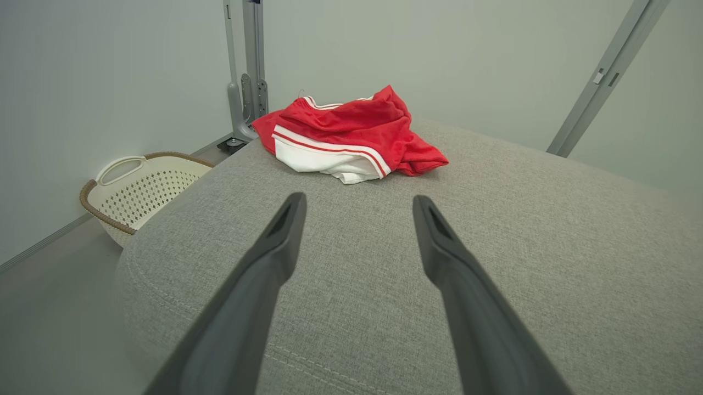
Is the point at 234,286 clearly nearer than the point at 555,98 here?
Yes

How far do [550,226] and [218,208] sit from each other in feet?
1.17

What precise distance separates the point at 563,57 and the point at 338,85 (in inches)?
23.90

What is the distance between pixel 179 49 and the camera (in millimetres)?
634

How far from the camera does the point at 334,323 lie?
7.89 inches

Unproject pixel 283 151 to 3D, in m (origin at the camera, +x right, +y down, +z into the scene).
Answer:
(-0.080, -0.043, 0.313)

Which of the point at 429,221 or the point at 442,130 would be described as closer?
the point at 429,221

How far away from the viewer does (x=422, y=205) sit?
0.10m

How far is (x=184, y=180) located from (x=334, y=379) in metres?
0.69

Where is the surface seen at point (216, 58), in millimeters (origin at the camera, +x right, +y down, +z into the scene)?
(-383, -368, 746)

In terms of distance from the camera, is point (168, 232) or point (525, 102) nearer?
point (168, 232)

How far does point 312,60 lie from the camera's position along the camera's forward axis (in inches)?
33.12

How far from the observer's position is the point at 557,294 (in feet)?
0.75

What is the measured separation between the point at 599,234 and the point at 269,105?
96.7cm

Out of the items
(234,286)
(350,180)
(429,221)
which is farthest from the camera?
(350,180)

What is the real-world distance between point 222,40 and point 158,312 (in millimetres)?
776

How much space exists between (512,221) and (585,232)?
87mm

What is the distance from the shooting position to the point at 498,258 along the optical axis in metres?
0.25

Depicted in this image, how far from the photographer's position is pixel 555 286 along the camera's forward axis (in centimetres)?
23.4

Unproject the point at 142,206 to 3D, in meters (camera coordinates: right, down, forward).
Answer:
(-0.535, 0.046, 0.667)

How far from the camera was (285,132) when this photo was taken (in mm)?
316

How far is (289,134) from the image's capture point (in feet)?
1.04

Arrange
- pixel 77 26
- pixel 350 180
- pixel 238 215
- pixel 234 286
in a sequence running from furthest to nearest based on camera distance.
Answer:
pixel 77 26, pixel 350 180, pixel 238 215, pixel 234 286
